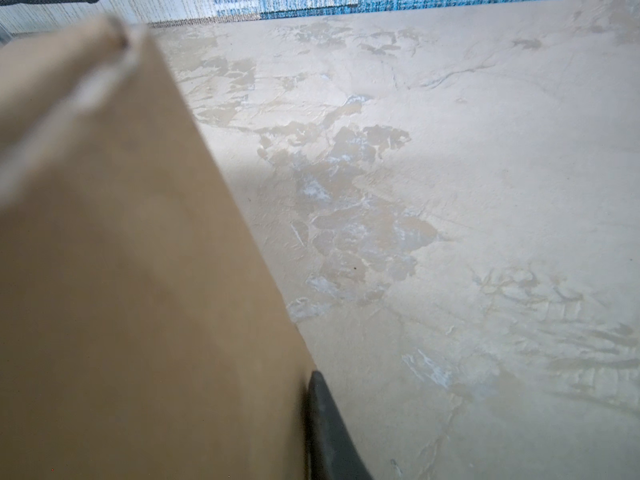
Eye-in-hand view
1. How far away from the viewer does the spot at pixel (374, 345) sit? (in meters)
0.161 m
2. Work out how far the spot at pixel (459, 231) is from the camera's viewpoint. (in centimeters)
18.9 cm
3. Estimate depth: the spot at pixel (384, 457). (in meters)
0.138 m
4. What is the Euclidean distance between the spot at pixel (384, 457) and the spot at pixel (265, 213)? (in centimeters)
15.6 cm
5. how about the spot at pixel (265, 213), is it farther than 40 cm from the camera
Nope
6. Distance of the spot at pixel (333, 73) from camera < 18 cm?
Nope
